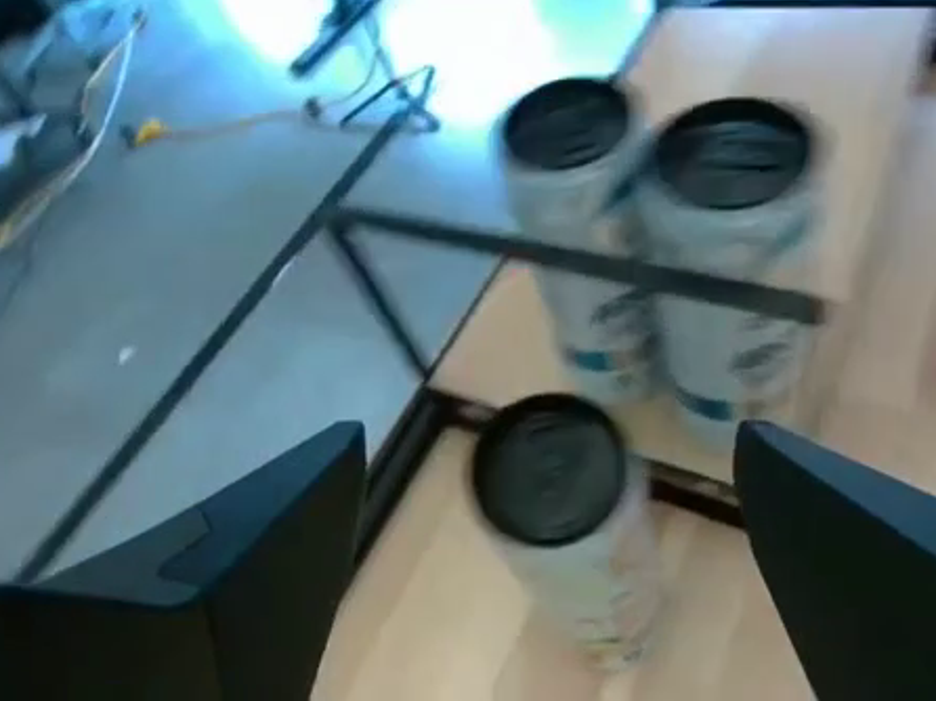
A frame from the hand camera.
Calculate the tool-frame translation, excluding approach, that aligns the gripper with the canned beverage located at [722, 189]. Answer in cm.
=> Go 6.4 centimetres to the right and 2.5 centimetres up.
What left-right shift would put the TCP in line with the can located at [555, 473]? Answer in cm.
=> Roughly 1.3 centimetres to the right.
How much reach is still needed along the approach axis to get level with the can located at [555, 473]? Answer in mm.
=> Around 88 millimetres forward.
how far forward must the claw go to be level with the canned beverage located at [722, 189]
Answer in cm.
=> Roughly 11.4 centimetres.
